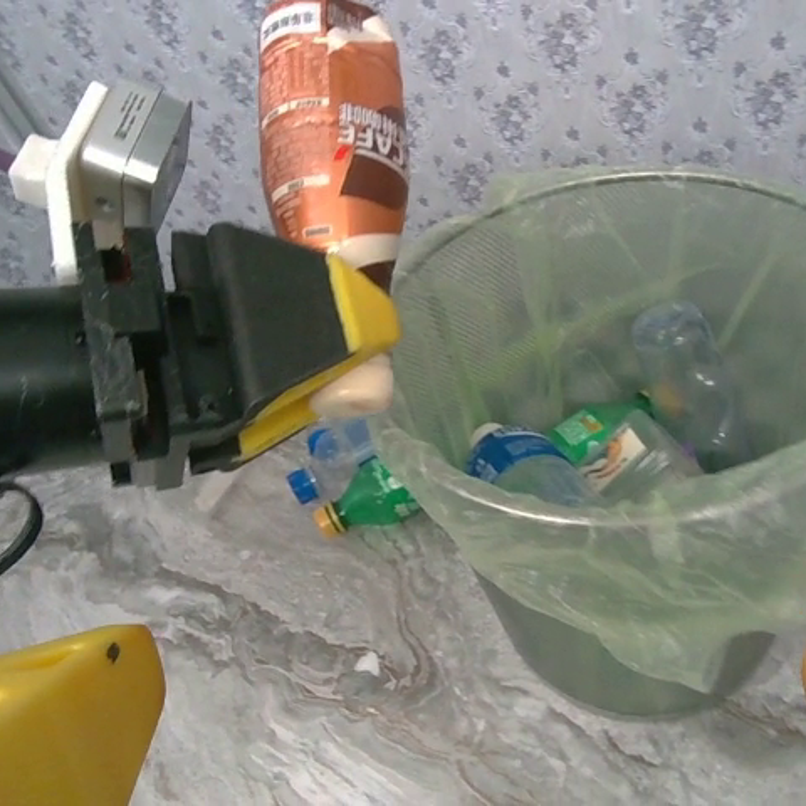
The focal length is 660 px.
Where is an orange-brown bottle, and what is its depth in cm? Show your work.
Location: (329, 135)
Edge pixels: (262, 145), (407, 145)
Size in pixels = 407 − 262 = 145 px
True size ≈ 5.7 cm
Distance from the camera = focal length × true size / size in pixels = 660 × 5.7 / 145 = 25.9 cm
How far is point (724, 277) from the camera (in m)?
0.418
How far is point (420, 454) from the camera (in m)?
0.278
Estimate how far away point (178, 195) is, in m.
0.827
